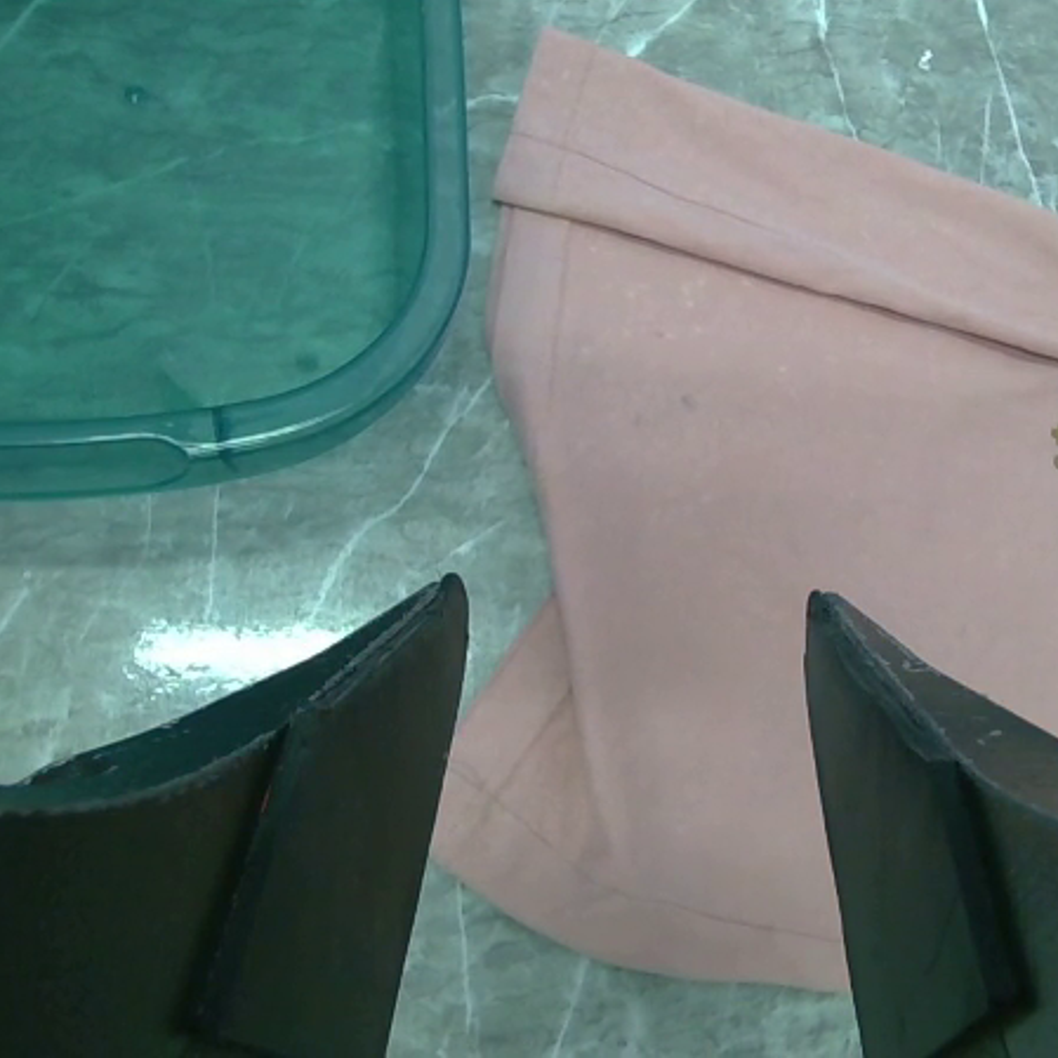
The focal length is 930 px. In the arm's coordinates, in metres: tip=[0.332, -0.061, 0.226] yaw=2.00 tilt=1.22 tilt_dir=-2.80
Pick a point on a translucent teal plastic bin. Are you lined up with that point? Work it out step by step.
Translucent teal plastic bin: pixel (156, 163)
Going straight down, the gripper lands at: (512, 721)
Error right in the picture ≈ -0.159 m
Error up in the picture ≈ 0.212 m
Picture right, in the arm's axes = (cos(yaw), sin(yaw)) = (cos(2.00), sin(2.00)) = (-0.416, 0.909)
Picture up, in the arm's axes = (-sin(yaw), cos(yaw)) = (-0.909, -0.416)
Move = error right × picture right + error up × picture up = -0.159 × (-0.416, 0.909) + 0.212 × (-0.909, -0.416) = (-0.127, -0.233) m
Goal = tip + move = (0.332, -0.061) + (-0.127, -0.233) = (0.205, -0.294) m
Distance to move = √((-0.127)² + (-0.233)²) = 0.265 m
Lined up (within 0.02 m)? 0.265 ≥ 0.02, so no
